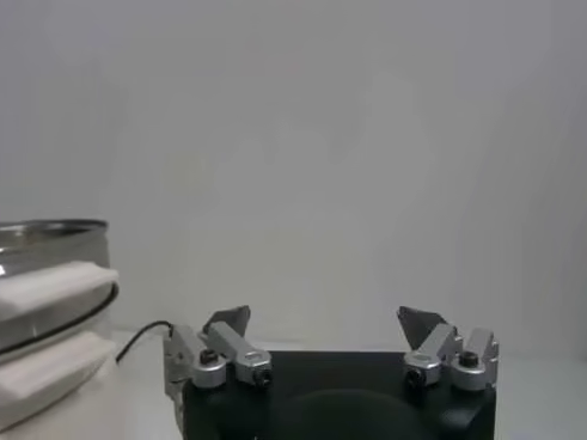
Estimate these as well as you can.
**Please tell me the depth of the surface at column 165, row 405 as seen from the camera. (in millimeters) Just the number.**
460

**Of the surface at column 427, row 120 and the surface at column 68, row 350, which has the smaller depth?**
surface at column 68, row 350

**Is the surface at column 289, row 105 less than 300 millimetres away from where the picture was taken?**
No.

**Quick one: the surface at column 392, row 331 nearer the lens than the surface at column 44, row 184?**
Yes.

**Depth to the surface at column 500, row 238, please. (in millimeters) Just the number.**
508

